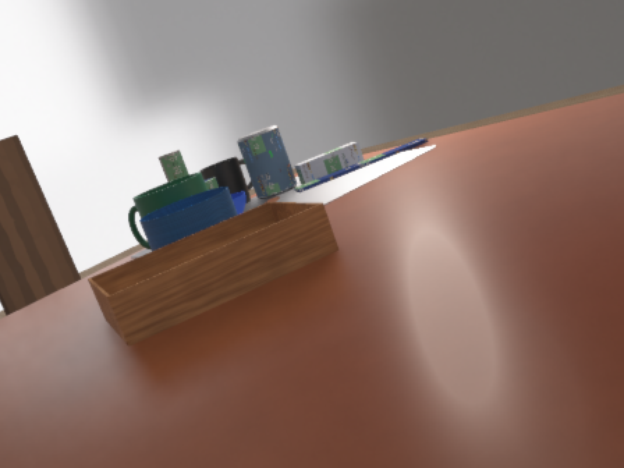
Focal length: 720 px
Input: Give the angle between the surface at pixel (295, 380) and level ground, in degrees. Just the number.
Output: 0
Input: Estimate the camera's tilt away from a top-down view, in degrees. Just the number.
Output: 78
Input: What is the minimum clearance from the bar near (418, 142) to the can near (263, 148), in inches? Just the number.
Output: 1.2
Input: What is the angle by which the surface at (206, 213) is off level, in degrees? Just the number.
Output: 90
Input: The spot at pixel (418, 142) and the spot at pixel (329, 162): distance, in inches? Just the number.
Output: 5.9
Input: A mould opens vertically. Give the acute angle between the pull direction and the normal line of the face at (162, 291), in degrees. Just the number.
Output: 90
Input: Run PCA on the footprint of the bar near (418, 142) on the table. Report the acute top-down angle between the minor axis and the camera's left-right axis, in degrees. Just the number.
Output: 78
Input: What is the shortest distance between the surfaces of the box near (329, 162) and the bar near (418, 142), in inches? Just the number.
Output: 0.9
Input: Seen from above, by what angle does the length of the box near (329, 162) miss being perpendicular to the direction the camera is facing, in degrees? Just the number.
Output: 18
